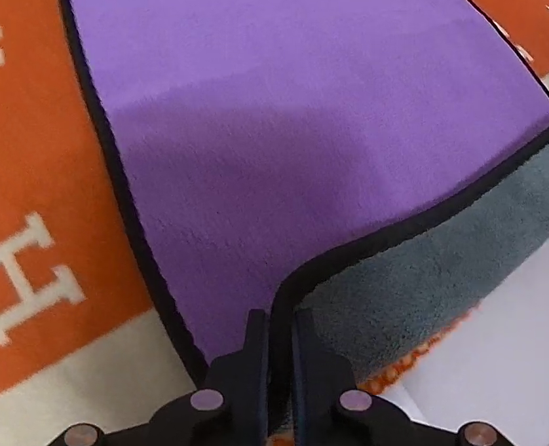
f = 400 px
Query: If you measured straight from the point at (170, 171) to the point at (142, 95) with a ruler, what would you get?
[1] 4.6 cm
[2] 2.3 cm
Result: [1]
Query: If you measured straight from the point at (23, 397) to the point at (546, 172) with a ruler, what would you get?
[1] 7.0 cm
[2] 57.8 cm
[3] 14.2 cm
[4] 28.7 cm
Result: [4]
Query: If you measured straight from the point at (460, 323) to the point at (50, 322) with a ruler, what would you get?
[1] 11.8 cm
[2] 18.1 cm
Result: [2]
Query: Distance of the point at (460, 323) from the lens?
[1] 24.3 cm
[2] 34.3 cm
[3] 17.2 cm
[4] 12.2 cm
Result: [3]
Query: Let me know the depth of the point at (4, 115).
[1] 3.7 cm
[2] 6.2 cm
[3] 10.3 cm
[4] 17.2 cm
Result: [4]
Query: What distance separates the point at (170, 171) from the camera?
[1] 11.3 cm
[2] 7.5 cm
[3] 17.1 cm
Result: [3]
